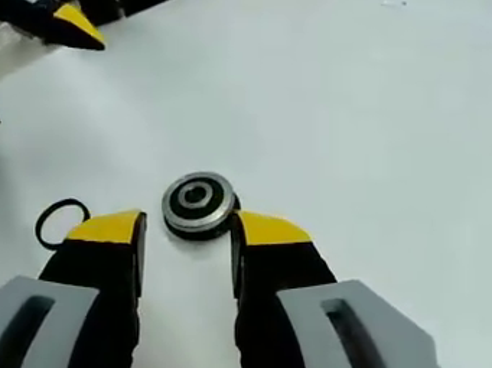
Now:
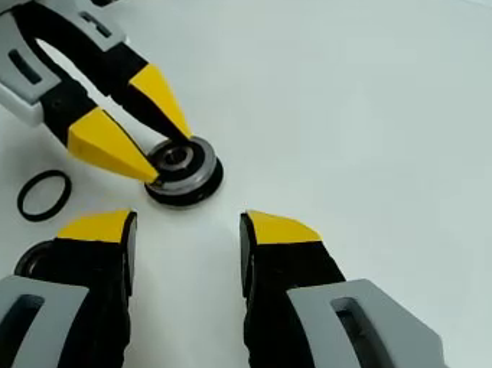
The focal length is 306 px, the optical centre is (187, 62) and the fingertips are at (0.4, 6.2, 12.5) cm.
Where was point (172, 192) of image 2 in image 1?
[191, 229]
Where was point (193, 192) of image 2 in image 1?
[212, 229]
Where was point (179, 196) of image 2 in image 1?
[198, 233]
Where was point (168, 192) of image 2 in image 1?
[187, 229]
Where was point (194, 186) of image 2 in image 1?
[213, 224]
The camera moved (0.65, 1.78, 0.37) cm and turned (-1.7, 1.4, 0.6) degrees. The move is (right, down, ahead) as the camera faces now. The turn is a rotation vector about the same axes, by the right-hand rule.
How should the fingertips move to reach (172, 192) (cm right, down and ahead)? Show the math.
Same point in image 1: (191, 229)
Lens distortion: too large to triangulate
Depth by eye ≈ 14.5 cm
Right of the camera ≈ -0.8 cm
Down from the camera ≈ 6.6 cm
From the fingertips = (right, down, depth) − fingertips = (-0.8, 6.6, 14.5) − (0.4, 6.2, 12.5) = (-1.2, 0.4, 2.0) cm
Between the fingers? no
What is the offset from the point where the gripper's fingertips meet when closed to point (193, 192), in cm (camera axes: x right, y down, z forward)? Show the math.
Same point in image 1: (212, 229)
Lens distortion: too large to triangulate
Depth by eye ≈ 14.6 cm
Right of the camera ≈ 0.3 cm
Down from the camera ≈ 6.6 cm
From the fingertips = (right, down, depth) − fingertips = (0.3, 6.6, 14.6) − (0.4, 6.2, 12.5) = (-0.1, 0.4, 2.1) cm
Between the fingers? no
